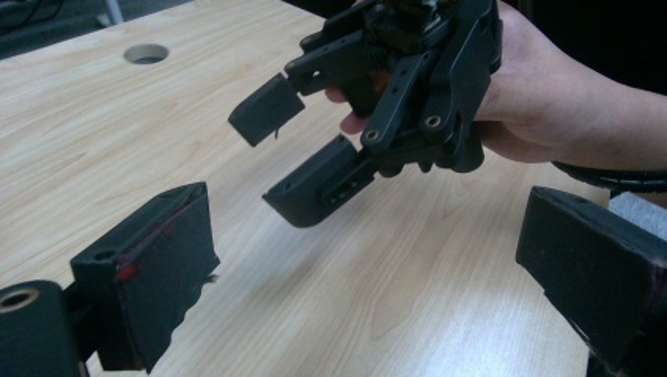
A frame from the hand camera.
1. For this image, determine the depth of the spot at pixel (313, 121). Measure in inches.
14.2
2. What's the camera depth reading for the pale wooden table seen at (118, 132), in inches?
12.4
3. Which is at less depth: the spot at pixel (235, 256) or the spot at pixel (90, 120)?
spot at pixel (235, 256)
